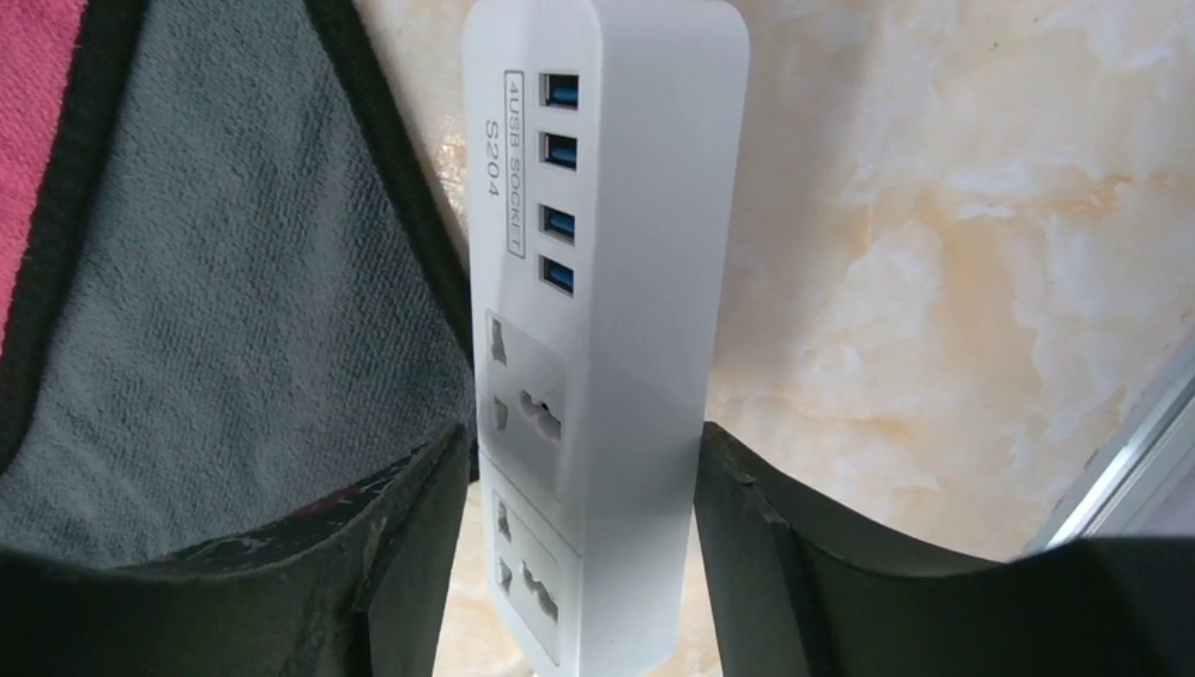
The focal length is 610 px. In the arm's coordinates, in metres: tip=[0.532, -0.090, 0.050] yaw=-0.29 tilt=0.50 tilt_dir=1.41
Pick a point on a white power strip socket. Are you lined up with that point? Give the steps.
White power strip socket: pixel (603, 78)
Going straight down, the gripper lands at: (581, 426)
Offset right in the image ~ 0.006 m
Offset up in the image ~ 0.078 m
Image right, in the arm's axes = (cos(yaw), sin(yaw)) = (cos(-0.29), sin(-0.29)) = (0.958, -0.286)
Image up, in the arm's axes = (-sin(yaw), cos(yaw)) = (0.286, 0.958)
Move = offset right * image right + offset up * image up = 0.006 * (0.958, -0.286) + 0.078 * (0.286, 0.958) = (0.028, 0.073) m
New position = tip + move = (0.532, -0.090) + (0.028, 0.073) = (0.560, -0.017) m
Distance to move = sqrt(0.028**2 + 0.073**2) = 0.078 m
Lined up (within 0.02 m)? 0.078 >= 0.02, so no
